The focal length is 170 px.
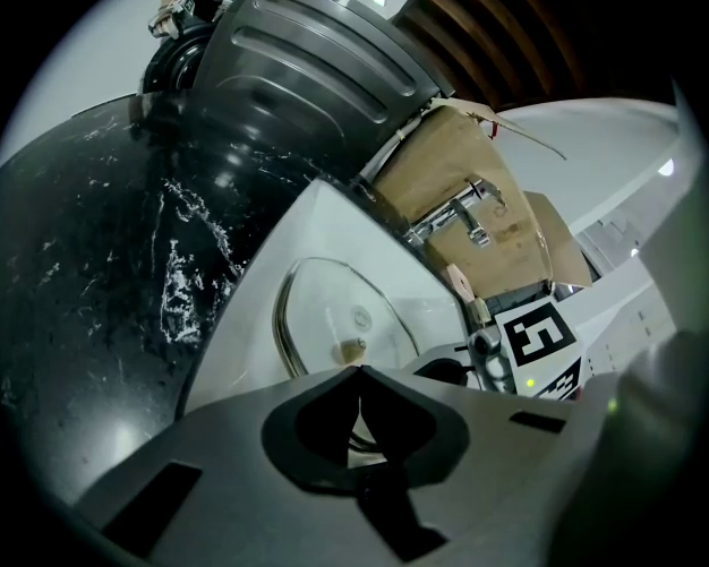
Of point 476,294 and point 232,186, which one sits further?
point 476,294

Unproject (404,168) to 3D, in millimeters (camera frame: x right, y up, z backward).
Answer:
(118, 273, -350)

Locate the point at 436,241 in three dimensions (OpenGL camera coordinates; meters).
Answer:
(0.211, 0.108, -0.409)

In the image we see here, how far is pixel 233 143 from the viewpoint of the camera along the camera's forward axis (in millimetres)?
121

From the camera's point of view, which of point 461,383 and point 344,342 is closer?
point 461,383

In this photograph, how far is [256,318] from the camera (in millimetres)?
143

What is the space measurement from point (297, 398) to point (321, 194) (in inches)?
10.61

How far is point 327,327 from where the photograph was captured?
26.9 cm

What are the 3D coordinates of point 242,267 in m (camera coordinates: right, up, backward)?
(-0.063, 0.009, -0.086)

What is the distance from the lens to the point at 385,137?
0.355 metres

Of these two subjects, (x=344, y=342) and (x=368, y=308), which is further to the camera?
(x=368, y=308)

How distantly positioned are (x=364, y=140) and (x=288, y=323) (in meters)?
0.455

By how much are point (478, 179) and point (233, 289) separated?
0.382 metres

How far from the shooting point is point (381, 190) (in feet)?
1.373

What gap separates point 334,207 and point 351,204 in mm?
29

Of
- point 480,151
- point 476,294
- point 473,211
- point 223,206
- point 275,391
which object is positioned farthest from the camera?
point 476,294

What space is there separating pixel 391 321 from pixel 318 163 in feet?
1.139

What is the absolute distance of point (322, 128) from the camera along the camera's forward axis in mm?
326

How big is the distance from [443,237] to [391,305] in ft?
0.708

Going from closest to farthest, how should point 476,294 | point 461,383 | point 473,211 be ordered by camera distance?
point 461,383 → point 473,211 → point 476,294

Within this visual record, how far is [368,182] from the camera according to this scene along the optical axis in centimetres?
31.4

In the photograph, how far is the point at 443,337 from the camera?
37.3 centimetres

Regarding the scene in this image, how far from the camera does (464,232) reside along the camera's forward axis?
1.192 ft
